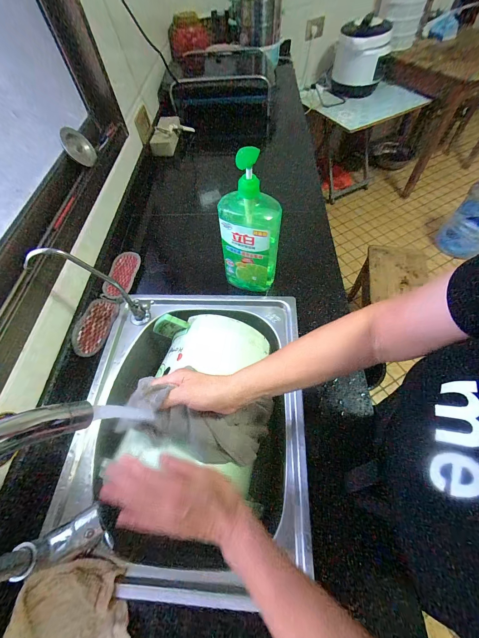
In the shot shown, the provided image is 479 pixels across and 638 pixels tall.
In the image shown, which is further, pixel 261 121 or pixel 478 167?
pixel 478 167

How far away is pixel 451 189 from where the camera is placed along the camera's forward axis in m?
1.715

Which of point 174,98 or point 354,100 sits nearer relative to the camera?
point 174,98

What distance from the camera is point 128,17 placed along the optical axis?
0.666 metres

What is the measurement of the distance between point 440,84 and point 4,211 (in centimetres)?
196.7

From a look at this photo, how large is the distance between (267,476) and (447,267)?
164.7 cm

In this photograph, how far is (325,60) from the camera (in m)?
1.305

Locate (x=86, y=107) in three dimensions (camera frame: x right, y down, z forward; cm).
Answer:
(-38.1, -52.6, 64.8)

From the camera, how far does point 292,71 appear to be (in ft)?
4.116

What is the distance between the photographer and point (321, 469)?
369 mm

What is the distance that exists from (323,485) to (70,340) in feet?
1.651

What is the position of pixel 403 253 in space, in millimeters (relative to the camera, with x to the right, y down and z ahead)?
(664, -265, 1054)

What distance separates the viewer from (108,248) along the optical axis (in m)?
0.657

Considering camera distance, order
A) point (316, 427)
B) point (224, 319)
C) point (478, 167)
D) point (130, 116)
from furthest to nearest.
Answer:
point (478, 167) → point (130, 116) → point (224, 319) → point (316, 427)

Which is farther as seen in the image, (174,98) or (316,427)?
(174,98)

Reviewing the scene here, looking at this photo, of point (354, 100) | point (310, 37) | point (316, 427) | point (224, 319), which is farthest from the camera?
point (354, 100)

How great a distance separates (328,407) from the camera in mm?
400

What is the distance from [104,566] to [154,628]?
10.0cm

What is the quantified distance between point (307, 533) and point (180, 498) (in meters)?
0.177

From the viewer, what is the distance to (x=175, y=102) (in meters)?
1.019

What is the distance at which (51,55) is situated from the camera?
0.565 metres

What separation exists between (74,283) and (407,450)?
651 mm

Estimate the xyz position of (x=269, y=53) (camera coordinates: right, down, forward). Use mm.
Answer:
(123, -1082, 1059)
